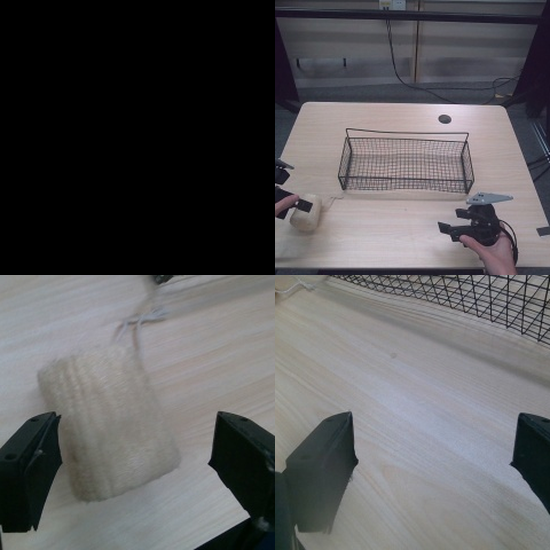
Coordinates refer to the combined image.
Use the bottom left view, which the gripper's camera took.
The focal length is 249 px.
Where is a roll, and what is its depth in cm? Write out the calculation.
Pixel: (110, 422)
Edge pixels: (87, 353), (131, 489)
Span in pixels = √((131 − 87)² + (489 − 353)²) = 143 px
Real span ≈ 7.4 cm
Distance = focal length × real span ÷ span in pixels = 249 × 7.4 ÷ 143 = 12.9 cm
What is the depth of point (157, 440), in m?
0.133
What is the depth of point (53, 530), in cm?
17.3
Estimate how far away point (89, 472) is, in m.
0.128
